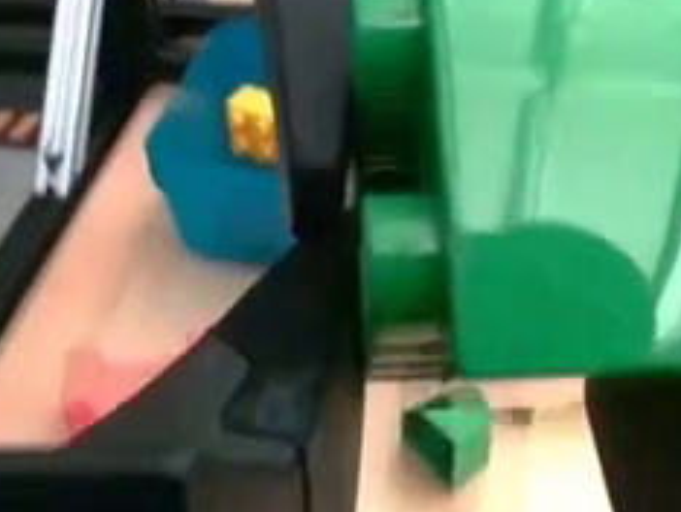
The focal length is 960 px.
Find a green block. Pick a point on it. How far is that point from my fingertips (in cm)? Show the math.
Where the fingertips would meet: pixel (464, 278), depth ≈ 10.9 cm
Green block: pixel (446, 434), depth ≈ 35.6 cm
Ahead = object depth - fingertip depth = 35.6 - 10.9 = 24.7 cm
Right of the fingertips ≈ 1.7 cm
Down from the fingertips ≈ 10.1 cm
Total distance = √(ahead² + right² + down²) = √(24.7² + 1.7² + 10.1²) = 26.7 cm
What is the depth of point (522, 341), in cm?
6.4
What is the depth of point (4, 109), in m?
0.568
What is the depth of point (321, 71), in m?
0.095
